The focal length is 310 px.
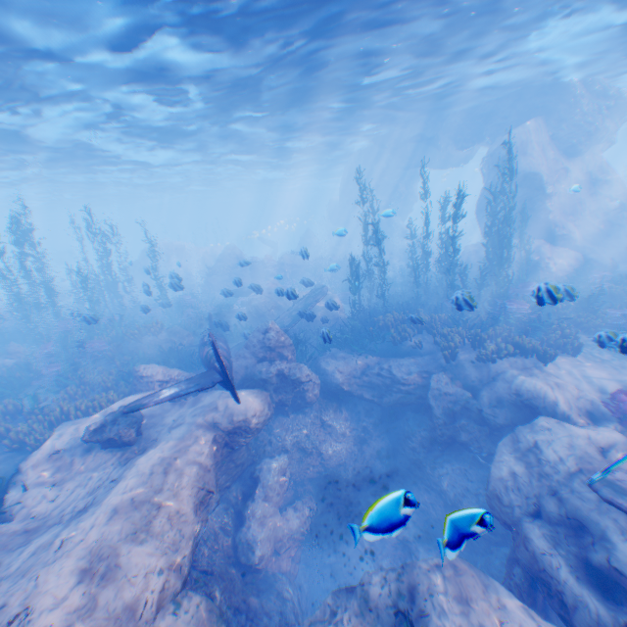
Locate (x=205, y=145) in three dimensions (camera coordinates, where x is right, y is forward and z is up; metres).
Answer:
(-8.71, 25.23, 13.52)

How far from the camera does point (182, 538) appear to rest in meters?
6.41

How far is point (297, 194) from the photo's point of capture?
2886 inches

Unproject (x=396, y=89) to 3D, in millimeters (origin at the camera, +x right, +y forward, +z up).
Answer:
(4794, 18156, 12965)

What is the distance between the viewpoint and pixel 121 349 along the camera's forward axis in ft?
54.6

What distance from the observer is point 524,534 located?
6.86 meters

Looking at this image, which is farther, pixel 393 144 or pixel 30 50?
pixel 393 144

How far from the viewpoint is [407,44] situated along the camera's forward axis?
1330 cm

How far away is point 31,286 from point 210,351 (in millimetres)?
14590

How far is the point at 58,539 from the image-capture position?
603cm

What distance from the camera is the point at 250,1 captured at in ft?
31.8

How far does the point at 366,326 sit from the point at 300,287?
39.5ft

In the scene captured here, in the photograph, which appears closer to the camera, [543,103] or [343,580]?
[343,580]

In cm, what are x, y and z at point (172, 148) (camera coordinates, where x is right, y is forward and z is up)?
(-1121, 2500, 1316)

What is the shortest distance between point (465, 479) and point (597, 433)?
14.0 ft

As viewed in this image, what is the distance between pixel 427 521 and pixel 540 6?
784 inches

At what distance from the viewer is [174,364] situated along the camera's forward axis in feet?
47.3

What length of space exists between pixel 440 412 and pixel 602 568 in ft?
18.1

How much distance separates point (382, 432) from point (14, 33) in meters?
19.0

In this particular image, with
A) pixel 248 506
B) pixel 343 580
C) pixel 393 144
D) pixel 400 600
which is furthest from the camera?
pixel 393 144

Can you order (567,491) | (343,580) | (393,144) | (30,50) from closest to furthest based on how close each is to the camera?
(567,491) → (30,50) → (343,580) → (393,144)

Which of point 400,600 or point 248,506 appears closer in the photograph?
point 400,600

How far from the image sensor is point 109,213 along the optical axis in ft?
239
